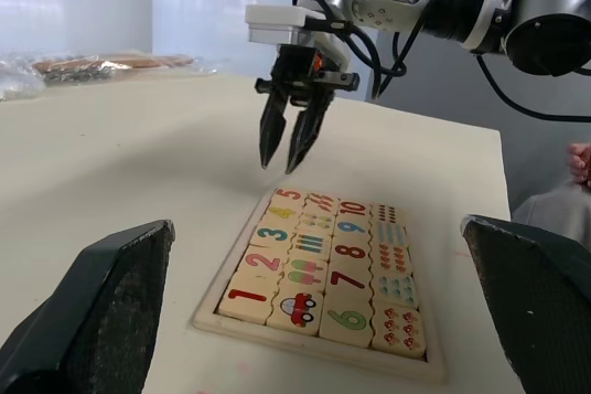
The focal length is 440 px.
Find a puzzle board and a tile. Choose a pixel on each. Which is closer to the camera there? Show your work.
Puzzle board: pixel (319, 280), depth: about 28.4 cm
Tile: pixel (346, 315), depth: about 25.6 cm
Depths: 25.6 < 28.4
Answer: tile
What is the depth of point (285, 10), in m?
0.332
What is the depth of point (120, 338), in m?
0.070
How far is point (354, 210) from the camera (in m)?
0.389
